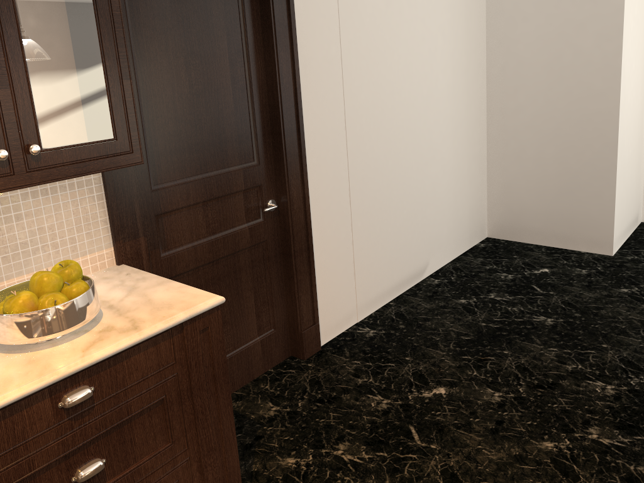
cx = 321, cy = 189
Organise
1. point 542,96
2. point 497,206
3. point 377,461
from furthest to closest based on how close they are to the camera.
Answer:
1. point 497,206
2. point 542,96
3. point 377,461

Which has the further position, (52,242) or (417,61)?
(417,61)

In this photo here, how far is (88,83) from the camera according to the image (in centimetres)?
177

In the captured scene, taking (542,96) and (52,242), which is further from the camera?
(542,96)

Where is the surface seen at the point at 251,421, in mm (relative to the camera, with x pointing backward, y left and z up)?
(-2645, 337, -1108)

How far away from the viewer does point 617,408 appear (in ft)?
8.36

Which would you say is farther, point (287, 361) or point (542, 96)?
point (542, 96)

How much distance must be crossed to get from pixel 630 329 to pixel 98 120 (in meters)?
3.08

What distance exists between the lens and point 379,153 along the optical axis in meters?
3.59

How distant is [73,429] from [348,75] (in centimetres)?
235

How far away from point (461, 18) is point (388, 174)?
1.50 meters

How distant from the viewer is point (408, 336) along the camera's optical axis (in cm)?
334

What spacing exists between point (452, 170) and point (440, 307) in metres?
1.19

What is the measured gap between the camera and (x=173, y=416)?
1.76 m

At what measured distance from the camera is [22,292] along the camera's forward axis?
1547 mm

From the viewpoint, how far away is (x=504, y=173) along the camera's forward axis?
4.79 metres

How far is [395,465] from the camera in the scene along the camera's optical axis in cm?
229

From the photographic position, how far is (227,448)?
1.94 m

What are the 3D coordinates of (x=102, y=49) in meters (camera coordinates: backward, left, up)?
(-1.79, 0.71, 0.45)

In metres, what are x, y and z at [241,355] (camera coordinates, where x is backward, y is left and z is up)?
(-2.91, 0.42, -0.87)

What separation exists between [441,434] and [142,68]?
2.05 metres

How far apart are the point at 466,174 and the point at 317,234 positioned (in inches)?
74.7

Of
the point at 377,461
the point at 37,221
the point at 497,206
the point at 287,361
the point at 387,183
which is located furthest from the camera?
the point at 497,206
